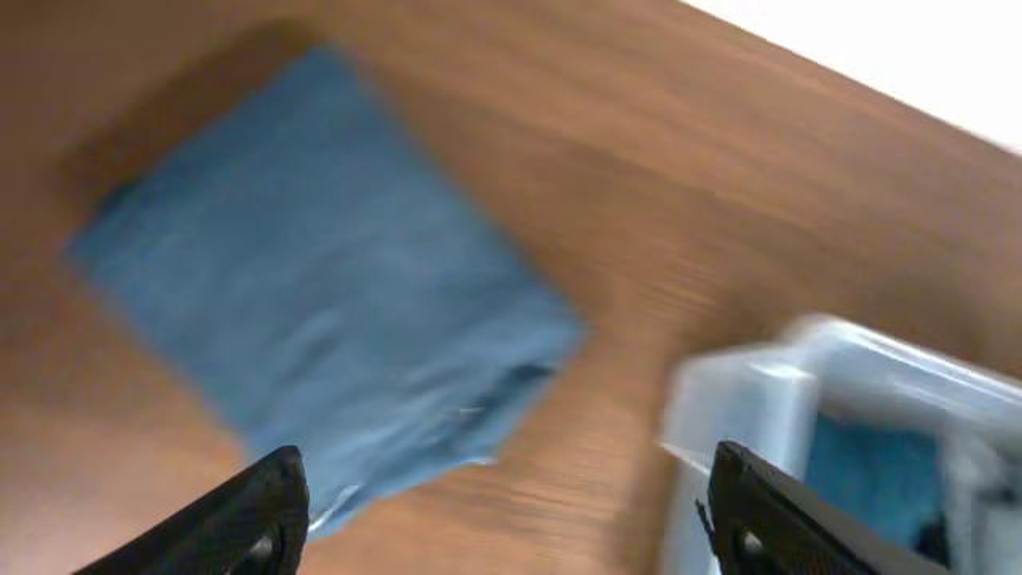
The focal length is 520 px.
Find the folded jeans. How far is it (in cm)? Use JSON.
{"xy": [321, 272], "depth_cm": 28.8}
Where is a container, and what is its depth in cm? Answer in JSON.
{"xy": [749, 390], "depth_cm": 29.6}
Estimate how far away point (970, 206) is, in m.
0.454
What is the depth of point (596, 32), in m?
0.403
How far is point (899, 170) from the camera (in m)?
0.444
